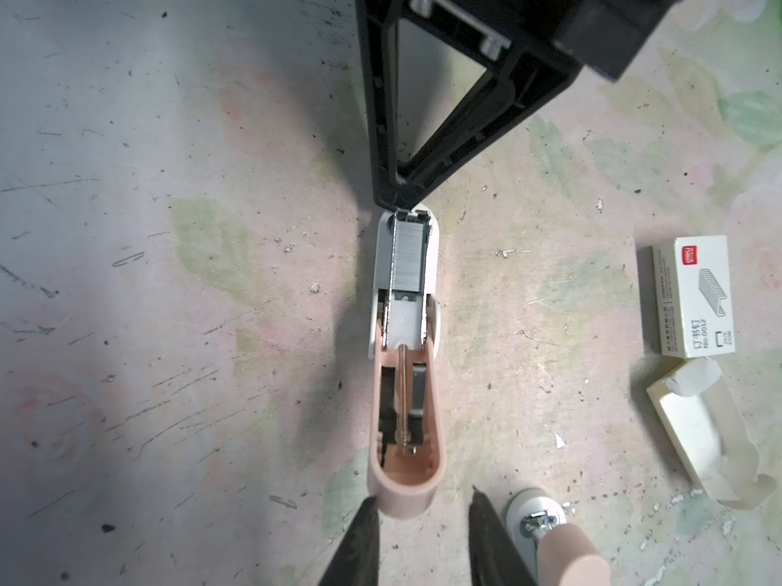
Projected onto the approach axis, the distance from the fingertips to the white staple carton at 691,261 comes to 9 centimetres.
The side offset from the fingertips to the white staple carton at 691,261 works out to 13 centimetres to the right.
